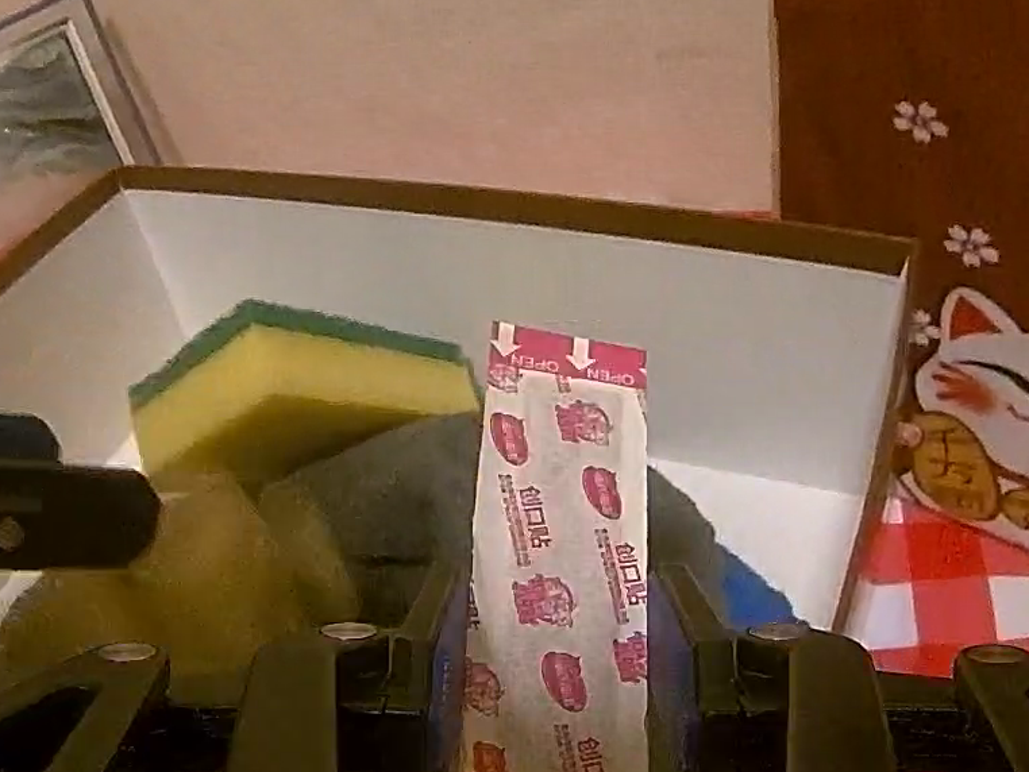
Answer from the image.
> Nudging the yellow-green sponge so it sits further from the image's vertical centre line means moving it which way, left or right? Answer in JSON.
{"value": "left"}
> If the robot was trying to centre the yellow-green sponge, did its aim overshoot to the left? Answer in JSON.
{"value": "no"}
